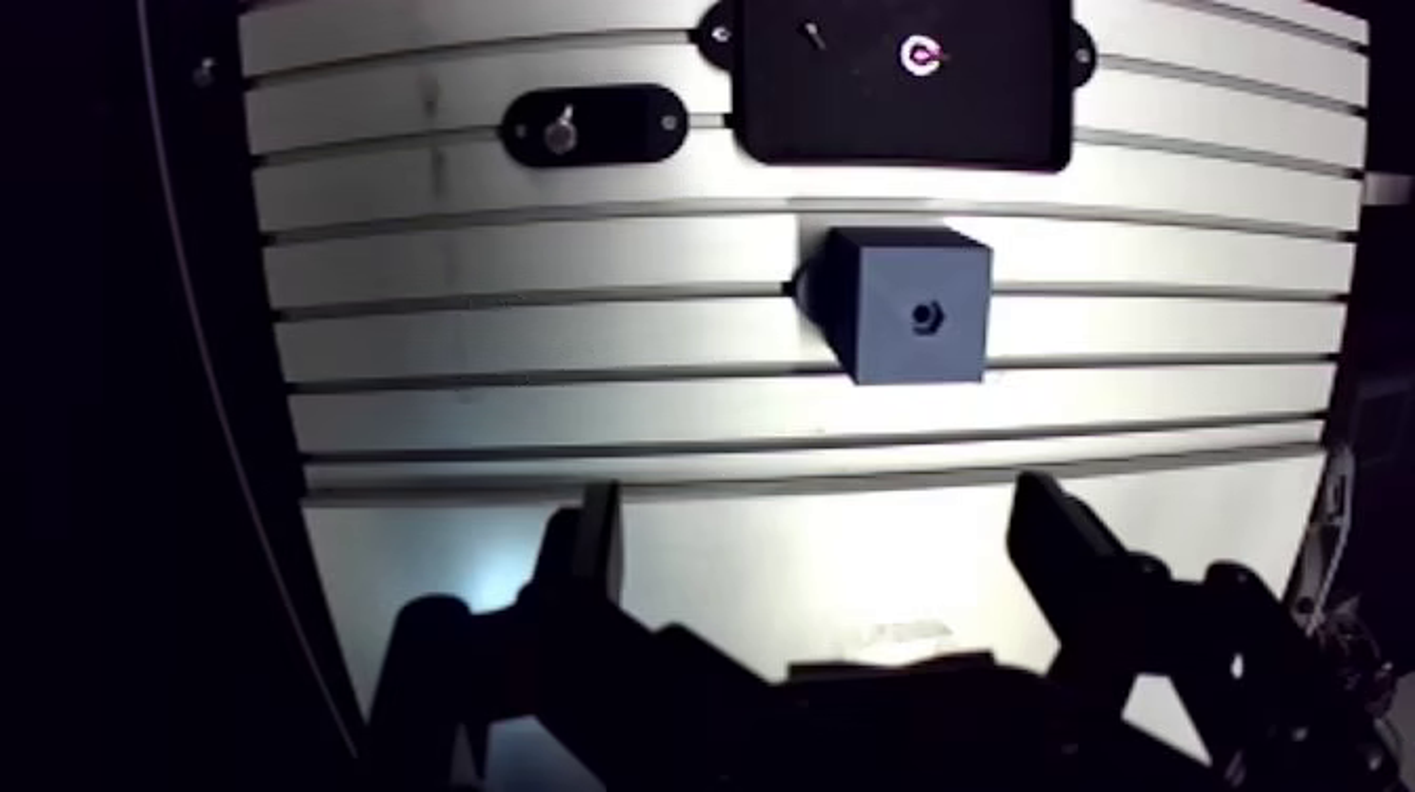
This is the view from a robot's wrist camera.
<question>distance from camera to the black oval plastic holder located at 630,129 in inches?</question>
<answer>16.8</answer>
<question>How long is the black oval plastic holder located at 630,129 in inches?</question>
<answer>4.2</answer>
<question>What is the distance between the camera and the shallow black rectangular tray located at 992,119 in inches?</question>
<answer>17.0</answer>
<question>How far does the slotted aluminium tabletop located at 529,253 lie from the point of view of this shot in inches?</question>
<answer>18.1</answer>
